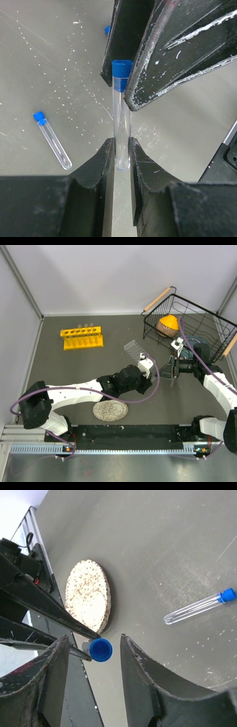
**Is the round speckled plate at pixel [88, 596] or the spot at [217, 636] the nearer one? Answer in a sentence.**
The spot at [217, 636] is closer to the camera.

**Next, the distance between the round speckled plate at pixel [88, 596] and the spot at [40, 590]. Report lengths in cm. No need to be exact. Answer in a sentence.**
It's about 26cm.

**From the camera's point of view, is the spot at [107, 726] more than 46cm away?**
nope

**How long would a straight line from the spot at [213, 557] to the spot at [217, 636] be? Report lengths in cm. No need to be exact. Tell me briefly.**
Just about 10cm.

